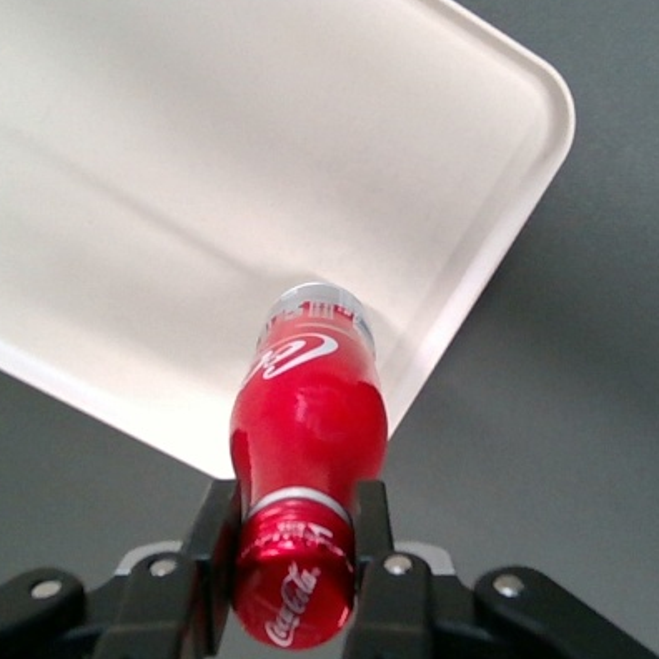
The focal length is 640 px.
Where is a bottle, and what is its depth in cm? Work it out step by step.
Position in the image: (308, 436)
Edges: (233, 465), (380, 465)
Size in the image = 380 - 233 = 147 px
True size ~ 4.1 cm
Distance = focal length * true size / size in the image = 640 * 4.1 / 147 = 17.9 cm
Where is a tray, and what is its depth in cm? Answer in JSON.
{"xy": [90, 123], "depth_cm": 30.5}
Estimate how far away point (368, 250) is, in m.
0.33
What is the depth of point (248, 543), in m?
0.14
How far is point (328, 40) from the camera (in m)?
0.30
